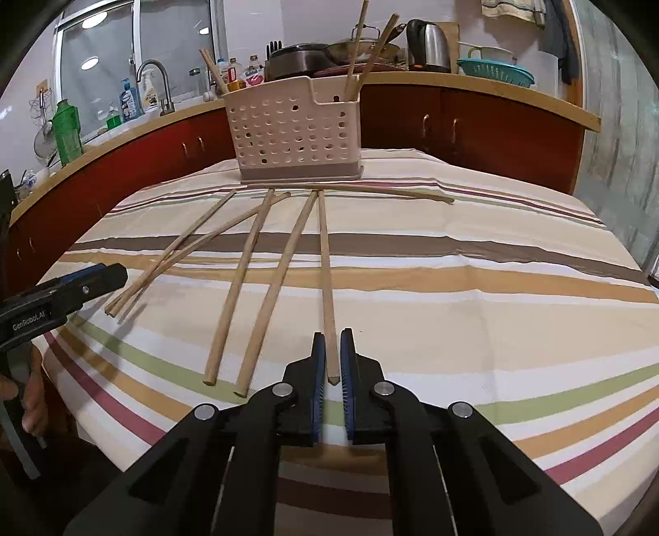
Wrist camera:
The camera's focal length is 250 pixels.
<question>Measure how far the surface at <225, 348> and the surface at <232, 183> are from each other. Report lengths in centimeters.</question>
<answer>31.7 centimeters</answer>
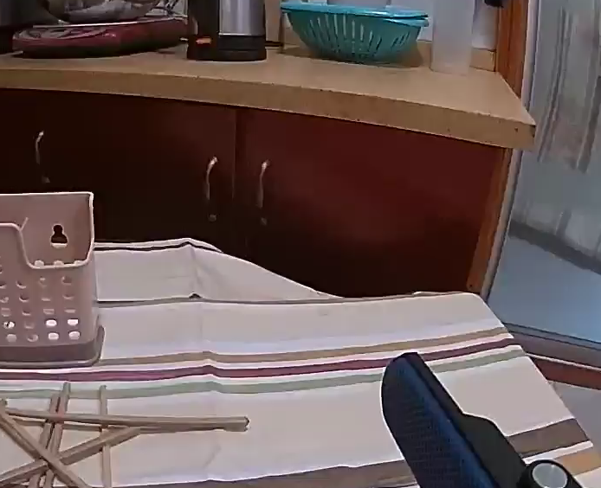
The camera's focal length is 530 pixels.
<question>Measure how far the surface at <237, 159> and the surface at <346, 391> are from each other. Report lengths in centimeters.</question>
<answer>43.0 centimeters</answer>
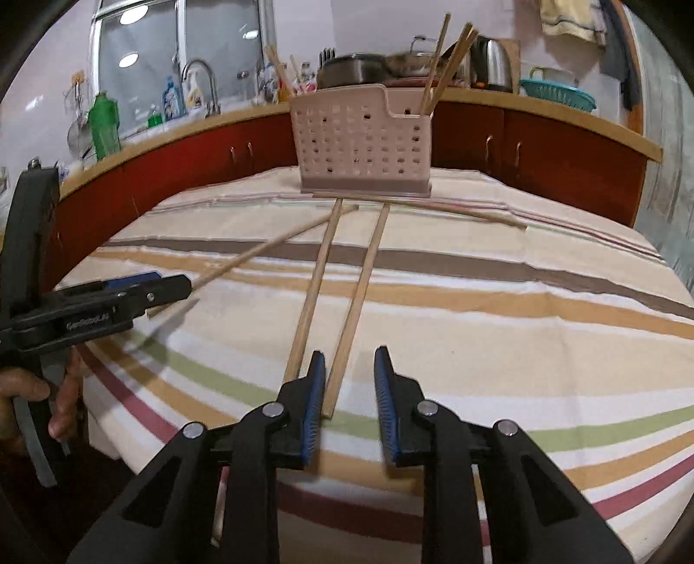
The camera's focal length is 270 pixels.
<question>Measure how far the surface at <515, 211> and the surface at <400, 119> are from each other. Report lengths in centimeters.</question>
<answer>17.6 centimeters</answer>
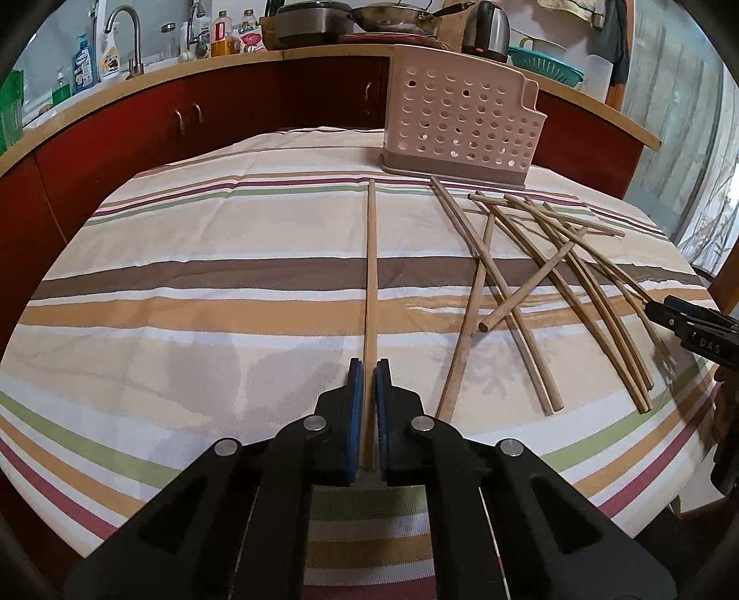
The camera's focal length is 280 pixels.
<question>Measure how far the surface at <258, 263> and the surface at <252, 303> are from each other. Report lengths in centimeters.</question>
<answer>3.6 centimeters</answer>
